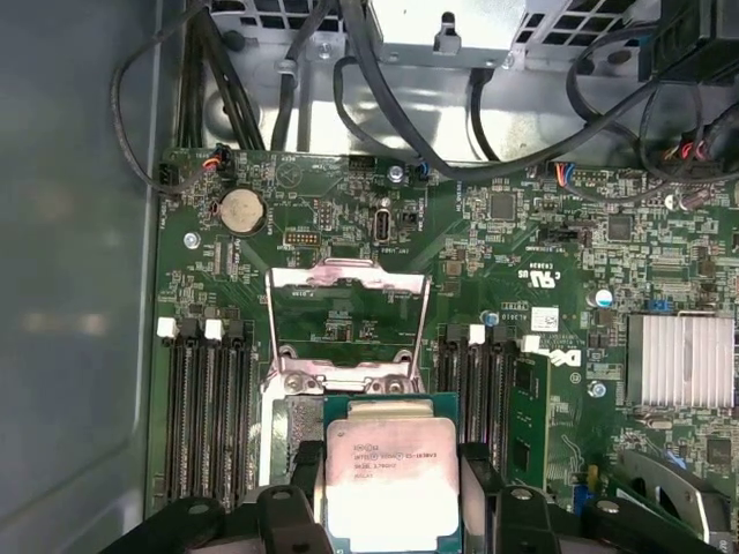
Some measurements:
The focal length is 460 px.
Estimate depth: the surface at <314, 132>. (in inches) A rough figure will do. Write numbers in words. nine inches
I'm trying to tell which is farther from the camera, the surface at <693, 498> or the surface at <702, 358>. the surface at <702, 358>
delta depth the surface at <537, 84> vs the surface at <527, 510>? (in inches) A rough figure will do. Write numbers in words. five inches
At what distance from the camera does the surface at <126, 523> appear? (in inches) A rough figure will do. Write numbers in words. eight inches
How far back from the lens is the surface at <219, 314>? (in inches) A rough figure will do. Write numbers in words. eight inches
